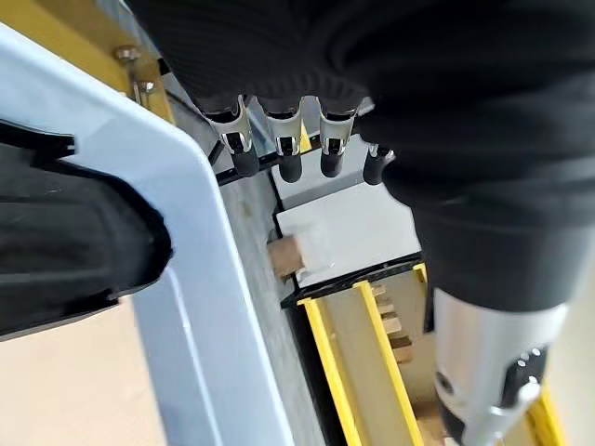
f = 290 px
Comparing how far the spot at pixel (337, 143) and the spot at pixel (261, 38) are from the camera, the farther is the spot at pixel (337, 143).
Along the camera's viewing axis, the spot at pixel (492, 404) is 71 mm out.
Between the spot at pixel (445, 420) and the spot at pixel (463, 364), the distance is 25 mm.
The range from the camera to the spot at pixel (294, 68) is 76 mm.
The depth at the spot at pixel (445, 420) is 83 mm.
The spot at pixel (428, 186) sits 61 mm from the camera.
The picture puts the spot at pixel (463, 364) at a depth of 71 mm.
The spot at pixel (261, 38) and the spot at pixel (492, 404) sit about 104 mm from each other.
